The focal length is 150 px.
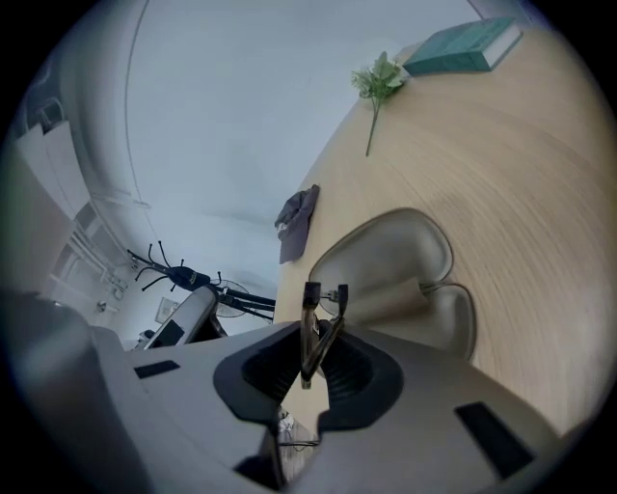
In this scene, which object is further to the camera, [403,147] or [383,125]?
[383,125]

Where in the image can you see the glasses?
(310, 298)

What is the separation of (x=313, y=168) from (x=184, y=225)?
1.529m

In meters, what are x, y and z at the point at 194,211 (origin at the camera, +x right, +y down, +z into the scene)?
(-1.108, -0.345, 1.175)

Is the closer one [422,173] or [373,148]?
[422,173]

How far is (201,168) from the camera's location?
84.5 centimetres

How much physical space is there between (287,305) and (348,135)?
639mm

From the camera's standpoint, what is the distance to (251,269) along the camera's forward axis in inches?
79.30

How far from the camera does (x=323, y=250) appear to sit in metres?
0.340

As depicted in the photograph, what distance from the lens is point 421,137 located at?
165mm

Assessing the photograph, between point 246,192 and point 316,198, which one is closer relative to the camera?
point 316,198

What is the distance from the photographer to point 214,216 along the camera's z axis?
1.218m

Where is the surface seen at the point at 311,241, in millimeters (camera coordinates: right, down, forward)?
(7, -17, 418)

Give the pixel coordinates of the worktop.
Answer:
(525,184)

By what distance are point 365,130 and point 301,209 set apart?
31.4cm

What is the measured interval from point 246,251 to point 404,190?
5.631 ft

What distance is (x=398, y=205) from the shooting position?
182mm

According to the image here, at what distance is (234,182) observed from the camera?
37.55 inches

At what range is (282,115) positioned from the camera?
61.7 centimetres
